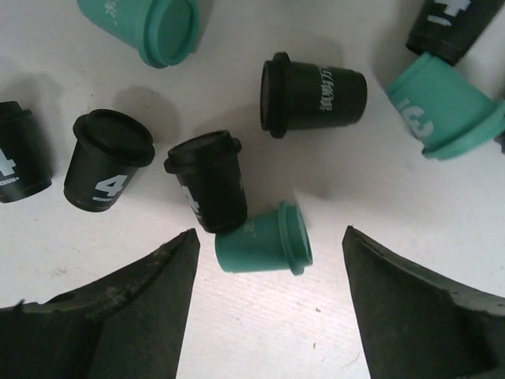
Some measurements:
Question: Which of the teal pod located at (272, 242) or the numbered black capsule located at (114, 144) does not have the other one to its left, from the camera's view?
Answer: the numbered black capsule

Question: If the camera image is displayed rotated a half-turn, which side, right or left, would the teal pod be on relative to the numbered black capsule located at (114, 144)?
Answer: left

